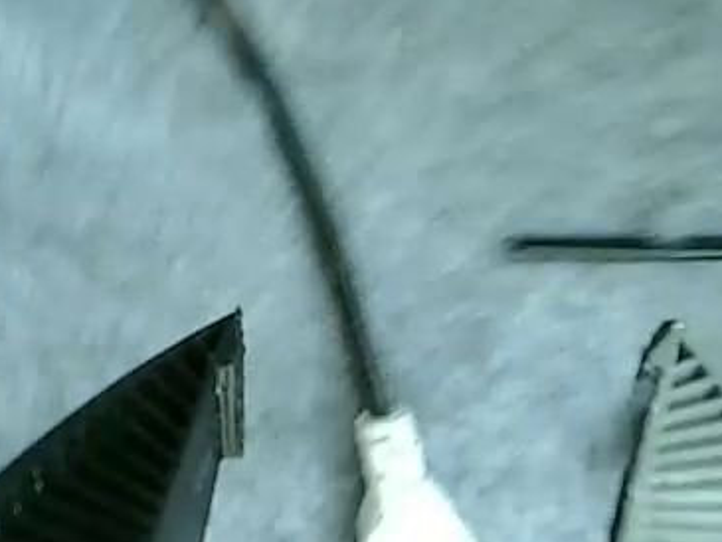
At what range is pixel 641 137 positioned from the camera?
0.16 metres

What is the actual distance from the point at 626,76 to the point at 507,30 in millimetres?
22

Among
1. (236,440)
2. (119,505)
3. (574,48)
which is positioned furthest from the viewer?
(574,48)

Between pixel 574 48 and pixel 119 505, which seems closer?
pixel 119 505

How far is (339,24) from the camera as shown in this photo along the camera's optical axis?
0.14 metres

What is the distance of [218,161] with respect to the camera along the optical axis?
150 millimetres

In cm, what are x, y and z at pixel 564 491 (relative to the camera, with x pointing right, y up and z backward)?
(3.9, -4.3, -18.1)

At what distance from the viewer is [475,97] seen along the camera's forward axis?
151 mm

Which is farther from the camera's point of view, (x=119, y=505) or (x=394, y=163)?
(x=394, y=163)

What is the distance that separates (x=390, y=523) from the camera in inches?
6.55

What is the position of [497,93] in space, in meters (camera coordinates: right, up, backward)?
(0.023, 0.030, -0.151)

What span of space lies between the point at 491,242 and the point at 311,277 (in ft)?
0.11

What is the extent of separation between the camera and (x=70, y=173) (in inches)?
5.83

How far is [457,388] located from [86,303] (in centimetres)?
7.0

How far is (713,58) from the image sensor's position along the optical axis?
15.3cm

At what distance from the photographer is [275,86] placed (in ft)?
0.48

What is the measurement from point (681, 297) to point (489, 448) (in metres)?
0.04
